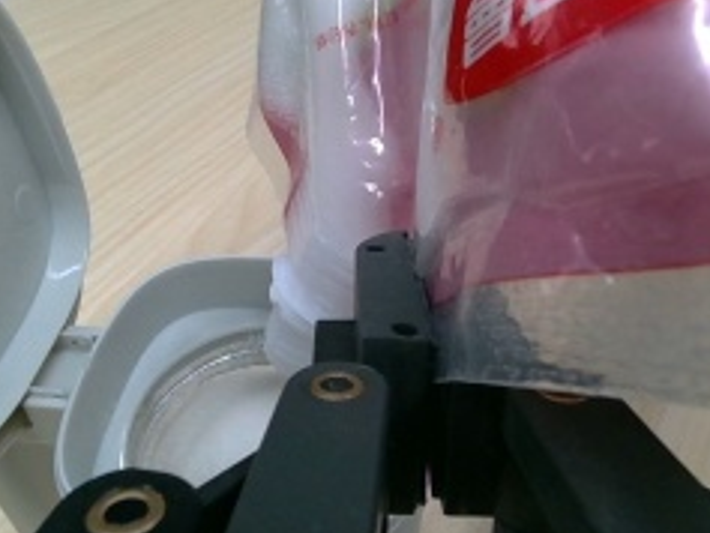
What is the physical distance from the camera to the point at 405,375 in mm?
86

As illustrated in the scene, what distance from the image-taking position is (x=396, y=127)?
0.456 ft

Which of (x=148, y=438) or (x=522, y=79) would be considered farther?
(x=148, y=438)

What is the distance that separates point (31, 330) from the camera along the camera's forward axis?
5.60 inches

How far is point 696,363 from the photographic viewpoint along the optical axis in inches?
2.33

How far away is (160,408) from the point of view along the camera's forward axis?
159 mm

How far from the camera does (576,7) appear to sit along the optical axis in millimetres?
72

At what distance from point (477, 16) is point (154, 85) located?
383 millimetres

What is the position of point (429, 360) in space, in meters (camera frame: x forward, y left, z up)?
(0.087, -0.010, -0.013)

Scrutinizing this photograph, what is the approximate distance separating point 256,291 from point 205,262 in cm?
1.5

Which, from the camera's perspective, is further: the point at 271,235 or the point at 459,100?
the point at 271,235

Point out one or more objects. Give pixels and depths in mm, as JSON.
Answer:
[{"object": "bag", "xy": [699, 127], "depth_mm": 59}, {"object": "jar", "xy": [190, 393], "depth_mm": 165}]

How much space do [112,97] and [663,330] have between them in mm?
420

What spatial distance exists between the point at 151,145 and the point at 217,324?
244 millimetres

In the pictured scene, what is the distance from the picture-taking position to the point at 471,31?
90 millimetres

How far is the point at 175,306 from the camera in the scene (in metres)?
0.16

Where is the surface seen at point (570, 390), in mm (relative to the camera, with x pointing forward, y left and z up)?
(70, -24, -14)

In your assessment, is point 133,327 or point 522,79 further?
point 133,327
